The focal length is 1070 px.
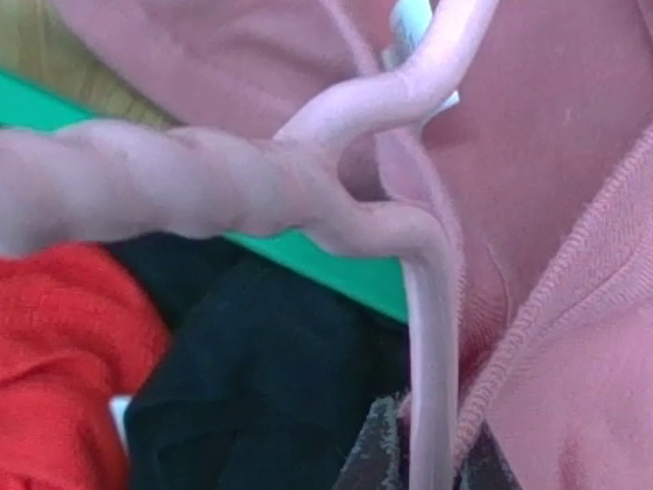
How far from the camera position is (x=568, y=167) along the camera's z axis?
0.213 metres

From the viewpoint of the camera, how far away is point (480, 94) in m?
0.219

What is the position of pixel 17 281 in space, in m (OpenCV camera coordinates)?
(-0.079, 0.010, 0.286)

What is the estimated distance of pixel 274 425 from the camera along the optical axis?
0.254m

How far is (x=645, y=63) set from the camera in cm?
21.1

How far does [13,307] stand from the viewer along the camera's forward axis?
0.931 feet

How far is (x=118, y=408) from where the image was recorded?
0.274m

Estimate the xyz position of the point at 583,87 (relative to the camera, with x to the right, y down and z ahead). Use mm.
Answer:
(53, -32, 215)

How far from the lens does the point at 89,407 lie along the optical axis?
271mm

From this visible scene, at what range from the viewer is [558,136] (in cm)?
21.4

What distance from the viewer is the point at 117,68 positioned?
0.303 metres
